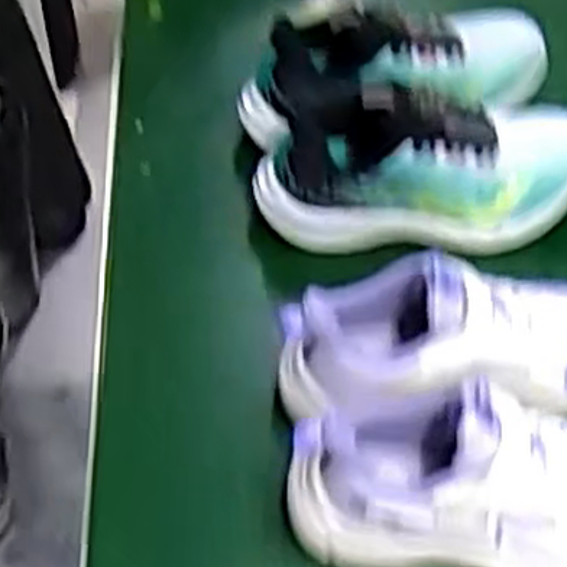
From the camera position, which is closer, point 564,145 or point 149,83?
point 564,145

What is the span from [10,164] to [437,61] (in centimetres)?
36.0

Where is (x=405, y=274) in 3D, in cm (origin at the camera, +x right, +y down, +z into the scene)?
(7.4, -0.5, 65.1)

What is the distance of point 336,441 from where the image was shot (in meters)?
0.58

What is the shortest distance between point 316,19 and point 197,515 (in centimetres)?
40.0

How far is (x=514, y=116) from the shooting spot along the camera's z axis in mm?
819

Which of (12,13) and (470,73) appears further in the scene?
(470,73)

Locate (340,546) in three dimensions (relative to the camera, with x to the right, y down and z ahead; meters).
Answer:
(0.034, 0.154, 0.619)

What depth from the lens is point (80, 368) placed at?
77.2 centimetres

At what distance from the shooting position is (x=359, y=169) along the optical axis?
74.3 cm

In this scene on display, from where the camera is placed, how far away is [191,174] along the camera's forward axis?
2.794ft

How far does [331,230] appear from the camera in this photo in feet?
2.51

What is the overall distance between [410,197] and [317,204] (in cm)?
6.5

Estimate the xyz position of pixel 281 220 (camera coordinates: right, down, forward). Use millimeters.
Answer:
(-2, -45, 773)

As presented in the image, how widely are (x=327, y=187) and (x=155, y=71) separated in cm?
22.0

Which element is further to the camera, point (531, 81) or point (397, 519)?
point (531, 81)

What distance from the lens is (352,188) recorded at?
29.59 inches

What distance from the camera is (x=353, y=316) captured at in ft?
2.23

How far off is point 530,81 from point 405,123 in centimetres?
17.1

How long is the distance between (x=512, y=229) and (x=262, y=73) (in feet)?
0.70

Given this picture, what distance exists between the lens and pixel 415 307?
65.6cm

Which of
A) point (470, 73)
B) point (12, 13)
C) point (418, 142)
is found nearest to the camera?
point (12, 13)

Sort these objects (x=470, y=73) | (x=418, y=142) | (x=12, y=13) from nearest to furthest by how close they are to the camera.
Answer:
(x=12, y=13) → (x=418, y=142) → (x=470, y=73)
